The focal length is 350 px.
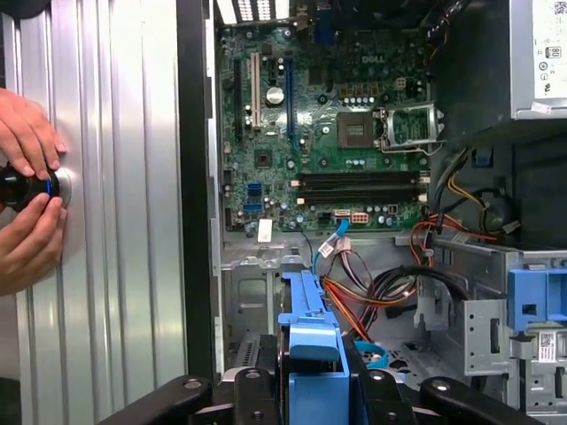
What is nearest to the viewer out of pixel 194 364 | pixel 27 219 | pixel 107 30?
pixel 194 364

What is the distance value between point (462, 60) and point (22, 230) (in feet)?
1.640

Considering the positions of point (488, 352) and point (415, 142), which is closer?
point (488, 352)

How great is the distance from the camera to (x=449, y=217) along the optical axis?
38.2cm

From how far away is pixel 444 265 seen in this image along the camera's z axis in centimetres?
37.8

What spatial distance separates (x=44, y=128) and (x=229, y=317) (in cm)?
31.7

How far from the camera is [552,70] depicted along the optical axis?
274 millimetres

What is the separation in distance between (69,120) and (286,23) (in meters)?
0.293

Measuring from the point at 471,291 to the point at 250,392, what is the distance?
290 mm

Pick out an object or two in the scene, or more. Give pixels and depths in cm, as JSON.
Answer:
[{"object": "black knob", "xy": [22, 186], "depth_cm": 38.9}, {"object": "ribbed table", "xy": [116, 266], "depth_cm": 44.1}]

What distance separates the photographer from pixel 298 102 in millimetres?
414

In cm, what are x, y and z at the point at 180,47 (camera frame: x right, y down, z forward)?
(-7.8, -12.8, 26.1)

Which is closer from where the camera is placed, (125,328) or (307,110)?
(307,110)

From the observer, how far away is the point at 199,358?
26.5 cm

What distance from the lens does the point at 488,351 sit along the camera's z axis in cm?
27.5

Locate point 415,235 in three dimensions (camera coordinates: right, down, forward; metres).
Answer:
(0.158, 0.023, 0.417)

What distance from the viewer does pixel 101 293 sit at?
441 mm

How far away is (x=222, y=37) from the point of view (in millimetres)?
412
